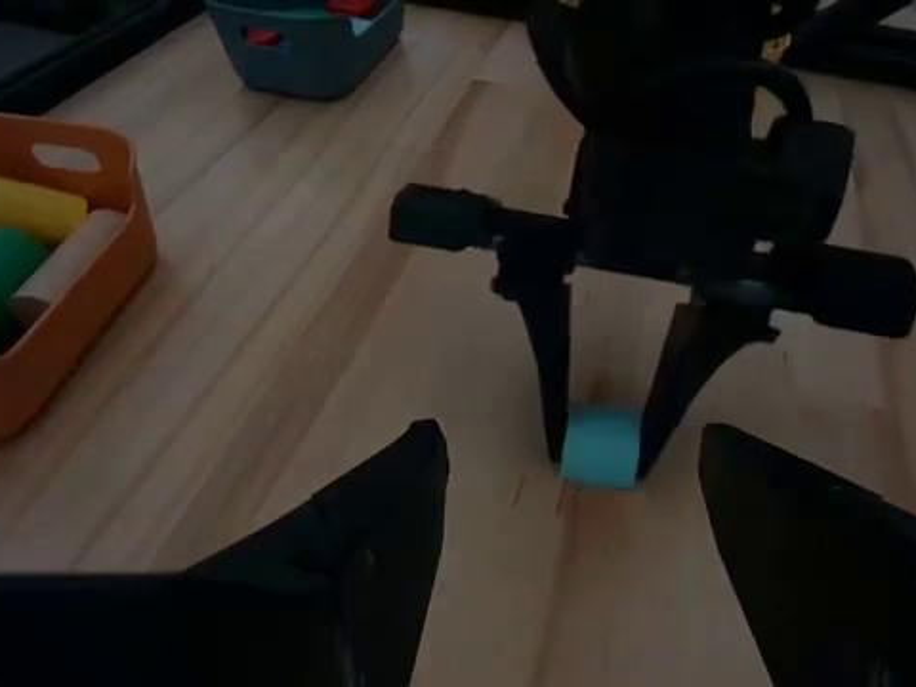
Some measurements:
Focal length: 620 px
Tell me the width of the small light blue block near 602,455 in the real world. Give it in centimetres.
2.8 centimetres
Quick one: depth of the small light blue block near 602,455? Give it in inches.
9.5 inches
